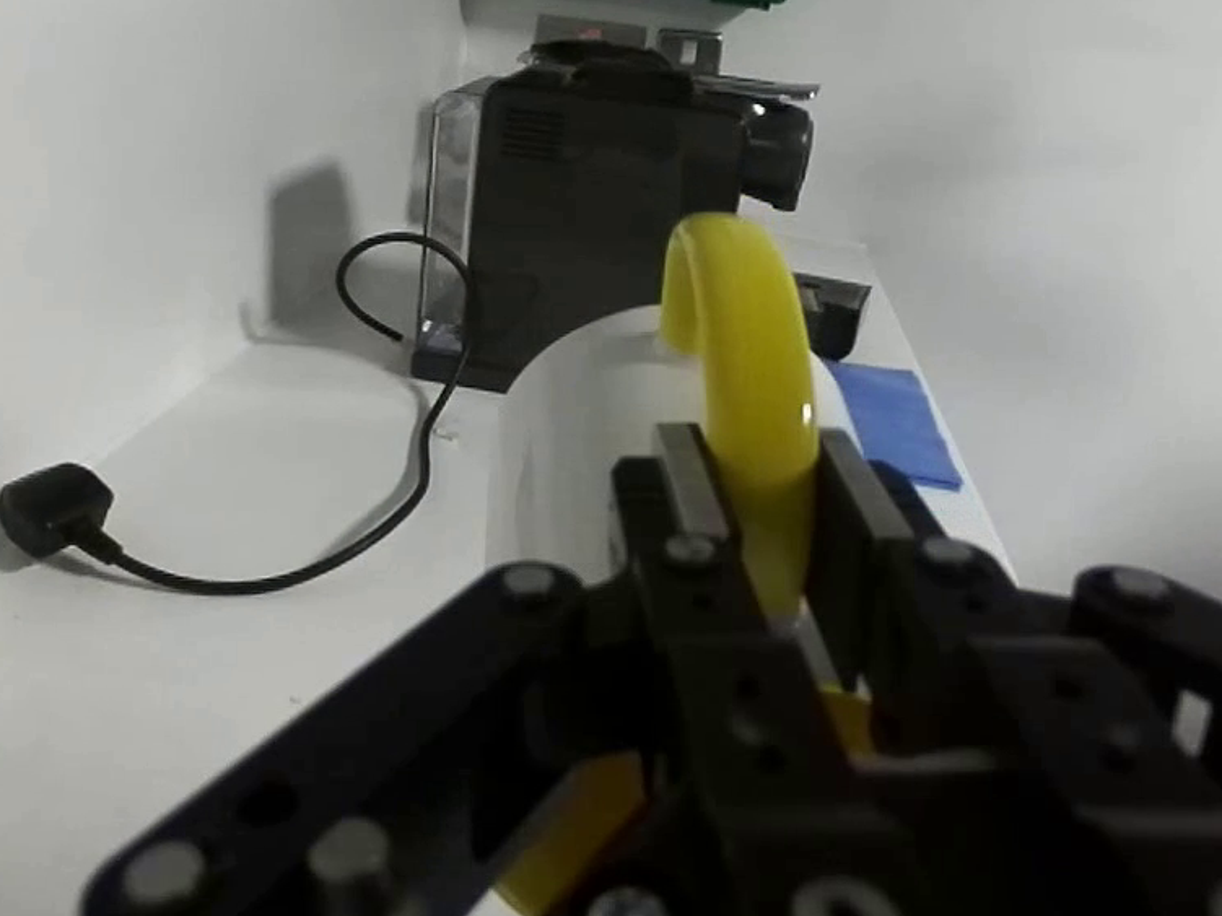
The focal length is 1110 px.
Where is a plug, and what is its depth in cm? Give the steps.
Location: (54, 503)
Endpoints: (46, 469), (64, 546)
Apparent size = √((64 − 46)² + (546 − 469)²) = 79 px
Physical size ≈ 4.2 cm
Depth = focal length × physical size ÷ apparent size = 1110 × 4.2 ÷ 79 = 59.0 cm
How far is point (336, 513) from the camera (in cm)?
66.5
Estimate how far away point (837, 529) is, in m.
0.15
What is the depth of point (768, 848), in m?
0.08
